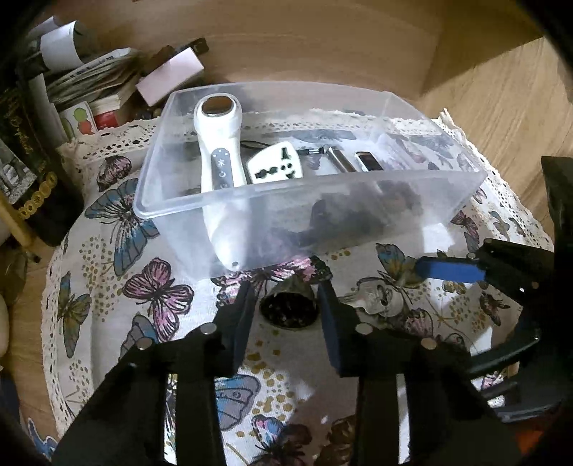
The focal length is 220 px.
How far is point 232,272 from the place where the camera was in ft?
0.45

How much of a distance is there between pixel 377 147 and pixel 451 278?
20.0 cm

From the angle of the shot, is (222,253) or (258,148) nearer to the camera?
(222,253)

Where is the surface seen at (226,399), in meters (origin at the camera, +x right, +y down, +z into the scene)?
(-0.033, 0.093, 0.092)

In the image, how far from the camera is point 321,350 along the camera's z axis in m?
0.12

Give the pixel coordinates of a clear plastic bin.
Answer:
(322, 215)

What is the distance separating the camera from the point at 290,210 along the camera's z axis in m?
0.10

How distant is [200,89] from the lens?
6.34 inches

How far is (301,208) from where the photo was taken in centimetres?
10.0

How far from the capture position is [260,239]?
115mm

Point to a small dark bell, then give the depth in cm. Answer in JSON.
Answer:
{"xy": [288, 305], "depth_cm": 12.5}

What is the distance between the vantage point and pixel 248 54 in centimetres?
22.7

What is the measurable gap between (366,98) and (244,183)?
0.20m

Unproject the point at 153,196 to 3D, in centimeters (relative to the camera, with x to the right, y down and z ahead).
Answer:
(-5.8, -1.5, 8.3)

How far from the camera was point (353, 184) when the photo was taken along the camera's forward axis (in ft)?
0.32

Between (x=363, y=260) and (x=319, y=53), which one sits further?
(x=319, y=53)

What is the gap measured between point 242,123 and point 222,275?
7.04 inches

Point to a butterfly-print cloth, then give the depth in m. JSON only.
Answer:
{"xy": [154, 287], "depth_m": 0.122}

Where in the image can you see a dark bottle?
(22, 169)

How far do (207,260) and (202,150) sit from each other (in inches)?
3.55

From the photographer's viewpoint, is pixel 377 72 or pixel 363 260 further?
pixel 377 72

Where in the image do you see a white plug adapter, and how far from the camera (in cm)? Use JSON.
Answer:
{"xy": [276, 169], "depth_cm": 15.3}
